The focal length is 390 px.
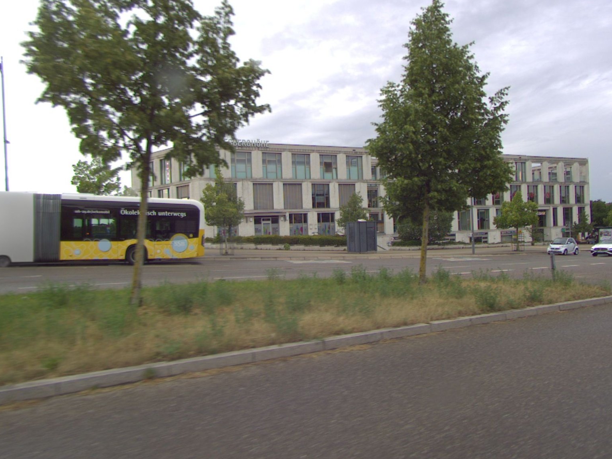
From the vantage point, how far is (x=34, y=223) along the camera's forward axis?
1783 cm

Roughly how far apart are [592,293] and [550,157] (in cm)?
7795

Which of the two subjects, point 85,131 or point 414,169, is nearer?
point 85,131

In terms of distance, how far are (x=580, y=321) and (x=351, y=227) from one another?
28.2 meters

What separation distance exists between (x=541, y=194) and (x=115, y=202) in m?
76.4

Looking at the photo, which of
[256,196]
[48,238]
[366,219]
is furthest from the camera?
[256,196]

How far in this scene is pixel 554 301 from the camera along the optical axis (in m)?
7.98

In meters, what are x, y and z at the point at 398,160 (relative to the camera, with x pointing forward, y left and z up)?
(10.31, -2.39, 1.72)

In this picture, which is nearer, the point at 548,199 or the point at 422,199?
the point at 422,199

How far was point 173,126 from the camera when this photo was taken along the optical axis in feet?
21.2

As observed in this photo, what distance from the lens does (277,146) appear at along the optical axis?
5300 centimetres

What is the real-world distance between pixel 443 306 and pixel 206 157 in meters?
4.58

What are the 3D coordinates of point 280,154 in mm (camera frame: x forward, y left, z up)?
(53250, 3485, 9777)

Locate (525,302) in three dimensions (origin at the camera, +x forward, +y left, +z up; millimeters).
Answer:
(7672, -4212, -1345)

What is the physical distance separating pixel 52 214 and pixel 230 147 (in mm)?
15049

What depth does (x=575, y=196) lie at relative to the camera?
255ft

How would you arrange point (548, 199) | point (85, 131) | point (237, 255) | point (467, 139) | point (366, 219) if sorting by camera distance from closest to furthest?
point (85, 131) → point (467, 139) → point (237, 255) → point (366, 219) → point (548, 199)

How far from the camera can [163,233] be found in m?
20.1

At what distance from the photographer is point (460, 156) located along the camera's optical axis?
10089mm

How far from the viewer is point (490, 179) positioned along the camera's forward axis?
32.1 feet

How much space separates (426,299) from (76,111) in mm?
6571

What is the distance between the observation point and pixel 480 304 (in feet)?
23.6

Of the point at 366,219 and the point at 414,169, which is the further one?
the point at 366,219
